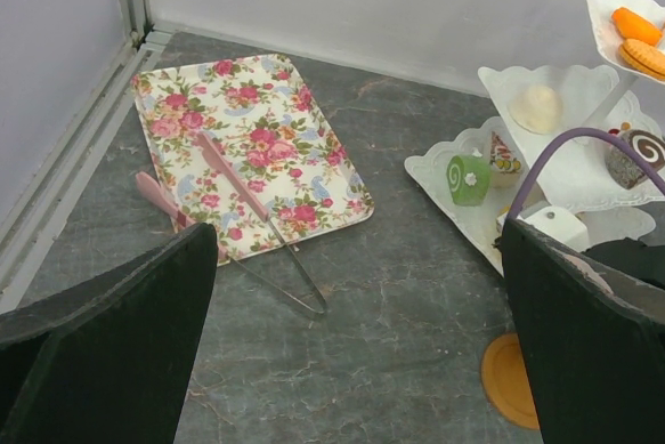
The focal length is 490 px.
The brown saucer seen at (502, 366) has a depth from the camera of 484 millimeters.
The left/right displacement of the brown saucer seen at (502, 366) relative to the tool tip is 140 millimeters to the right.
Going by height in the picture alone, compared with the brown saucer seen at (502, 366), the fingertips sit higher.
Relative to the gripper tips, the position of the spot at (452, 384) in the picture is lower.
